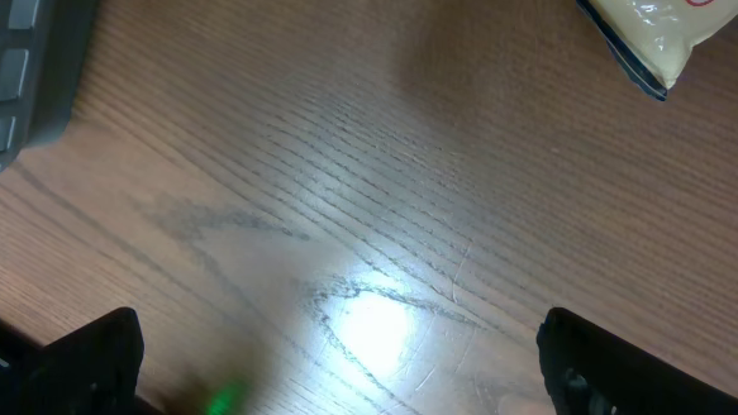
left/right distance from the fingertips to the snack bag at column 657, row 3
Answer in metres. right: 0.104 m
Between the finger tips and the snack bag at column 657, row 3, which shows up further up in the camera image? the snack bag at column 657, row 3
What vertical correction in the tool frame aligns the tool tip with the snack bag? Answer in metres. up: 0.068 m
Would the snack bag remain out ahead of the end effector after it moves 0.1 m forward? no
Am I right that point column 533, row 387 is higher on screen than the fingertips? no
